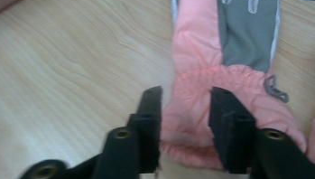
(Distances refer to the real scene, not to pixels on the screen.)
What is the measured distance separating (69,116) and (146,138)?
13.6 cm

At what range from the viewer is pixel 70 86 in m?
0.202

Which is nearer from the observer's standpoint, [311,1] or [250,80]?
[250,80]

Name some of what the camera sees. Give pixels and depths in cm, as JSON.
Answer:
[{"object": "puffy pink-and-grey winter glove", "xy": [221, 54], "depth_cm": 15.5}]

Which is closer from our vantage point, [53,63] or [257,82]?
[257,82]

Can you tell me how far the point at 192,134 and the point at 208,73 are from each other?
0.048 m

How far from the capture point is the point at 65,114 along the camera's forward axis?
18.8 cm

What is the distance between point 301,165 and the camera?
0.052 metres

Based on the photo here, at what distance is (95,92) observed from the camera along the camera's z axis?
0.195 metres

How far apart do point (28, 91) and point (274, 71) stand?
0.246 m

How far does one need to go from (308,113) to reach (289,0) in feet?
0.475

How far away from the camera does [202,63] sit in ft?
0.497

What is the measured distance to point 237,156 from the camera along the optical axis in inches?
2.88

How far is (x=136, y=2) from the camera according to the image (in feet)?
0.827

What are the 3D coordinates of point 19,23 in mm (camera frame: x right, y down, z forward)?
(-173, -82, 255)

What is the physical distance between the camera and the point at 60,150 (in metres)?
0.171

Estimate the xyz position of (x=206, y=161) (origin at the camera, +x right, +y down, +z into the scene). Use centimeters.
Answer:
(3.5, 5.2, 13.8)

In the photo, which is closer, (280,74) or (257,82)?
(257,82)
